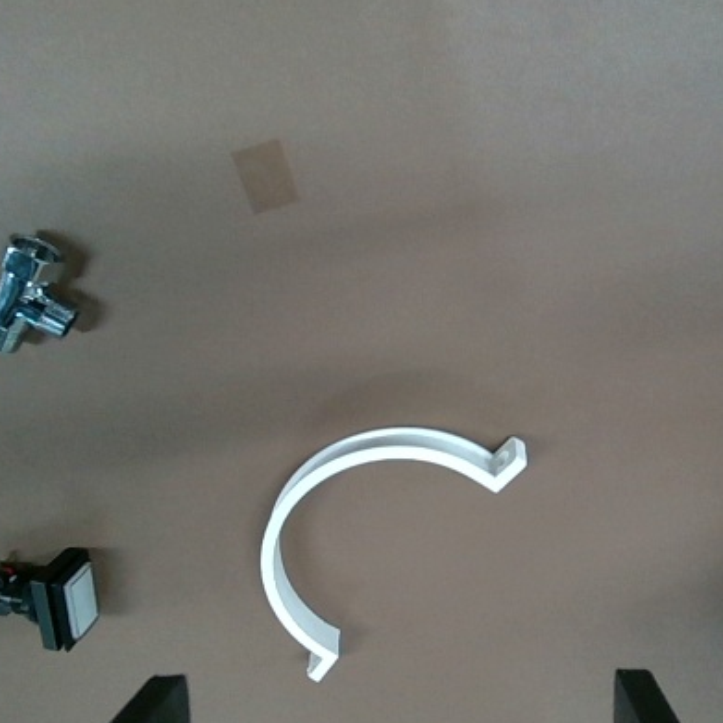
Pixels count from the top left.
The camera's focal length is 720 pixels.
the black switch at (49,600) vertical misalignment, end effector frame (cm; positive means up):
-6.1
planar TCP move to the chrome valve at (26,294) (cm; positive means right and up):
(-19.3, 10.4)
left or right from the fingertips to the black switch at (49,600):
left
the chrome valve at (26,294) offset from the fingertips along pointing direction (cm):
18.5
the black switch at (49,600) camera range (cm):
39.5
